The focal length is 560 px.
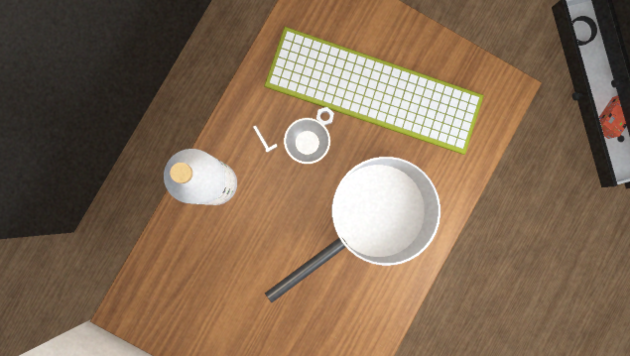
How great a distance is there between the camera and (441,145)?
3.722 ft

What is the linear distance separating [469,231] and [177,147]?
97.3cm

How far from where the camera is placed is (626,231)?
1.791m

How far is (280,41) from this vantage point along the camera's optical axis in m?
1.142

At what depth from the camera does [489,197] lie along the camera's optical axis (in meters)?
1.791

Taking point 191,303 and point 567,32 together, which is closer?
point 191,303

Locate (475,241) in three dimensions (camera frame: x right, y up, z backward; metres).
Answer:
(0.521, -0.206, -1.782)

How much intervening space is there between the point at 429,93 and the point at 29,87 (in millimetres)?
795

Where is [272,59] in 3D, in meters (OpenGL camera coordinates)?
(-0.087, 0.243, -1.154)

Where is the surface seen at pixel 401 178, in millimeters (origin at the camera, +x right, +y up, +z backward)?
(177, -2, -1139)

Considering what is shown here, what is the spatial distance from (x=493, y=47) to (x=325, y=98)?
931 mm

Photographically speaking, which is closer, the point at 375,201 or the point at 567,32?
the point at 375,201

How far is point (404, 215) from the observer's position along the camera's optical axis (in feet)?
3.722

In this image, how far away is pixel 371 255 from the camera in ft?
3.703

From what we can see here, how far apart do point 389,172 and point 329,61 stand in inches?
10.02

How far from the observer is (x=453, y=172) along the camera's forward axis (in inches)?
45.10

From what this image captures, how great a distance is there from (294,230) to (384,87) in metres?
0.344

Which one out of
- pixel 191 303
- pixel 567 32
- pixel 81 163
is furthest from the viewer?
pixel 567 32

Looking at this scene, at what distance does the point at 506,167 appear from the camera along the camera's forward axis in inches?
70.78

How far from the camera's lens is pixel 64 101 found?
1.290 m

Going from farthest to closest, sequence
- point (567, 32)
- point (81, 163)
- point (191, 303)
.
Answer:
1. point (567, 32)
2. point (81, 163)
3. point (191, 303)

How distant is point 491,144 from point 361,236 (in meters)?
0.333
